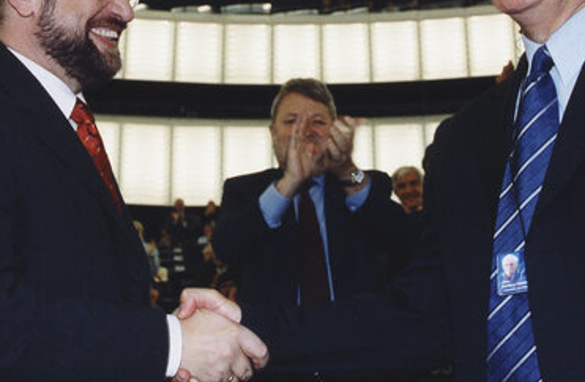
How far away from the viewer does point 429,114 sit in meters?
15.4

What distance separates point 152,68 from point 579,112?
14184 mm

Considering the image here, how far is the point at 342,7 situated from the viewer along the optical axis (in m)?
16.2

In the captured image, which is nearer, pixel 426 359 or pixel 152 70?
pixel 426 359

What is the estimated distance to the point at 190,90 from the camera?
1541 cm

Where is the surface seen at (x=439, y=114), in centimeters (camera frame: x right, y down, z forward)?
(247, -129, 1533)

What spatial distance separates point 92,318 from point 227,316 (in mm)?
562

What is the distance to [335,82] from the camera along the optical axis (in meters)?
15.5

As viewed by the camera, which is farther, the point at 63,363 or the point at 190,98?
the point at 190,98

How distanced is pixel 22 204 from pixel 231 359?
532 mm

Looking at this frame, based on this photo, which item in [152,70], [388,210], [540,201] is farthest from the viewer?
[152,70]

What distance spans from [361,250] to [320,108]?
609 millimetres

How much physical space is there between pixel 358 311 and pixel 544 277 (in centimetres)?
65

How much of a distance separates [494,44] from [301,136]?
12.1m

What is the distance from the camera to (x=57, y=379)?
1552mm

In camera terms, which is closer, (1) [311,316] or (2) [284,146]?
(1) [311,316]

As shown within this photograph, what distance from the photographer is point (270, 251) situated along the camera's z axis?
3725mm

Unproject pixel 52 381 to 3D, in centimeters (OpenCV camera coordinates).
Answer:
(-40, 32, 155)

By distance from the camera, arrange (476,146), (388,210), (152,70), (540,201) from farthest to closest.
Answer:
1. (152,70)
2. (388,210)
3. (476,146)
4. (540,201)

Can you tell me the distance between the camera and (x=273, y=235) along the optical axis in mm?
3717

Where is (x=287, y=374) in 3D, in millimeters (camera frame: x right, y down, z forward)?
(-14, 520, 2627)

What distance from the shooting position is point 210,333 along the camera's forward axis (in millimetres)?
1897

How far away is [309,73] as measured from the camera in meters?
15.7
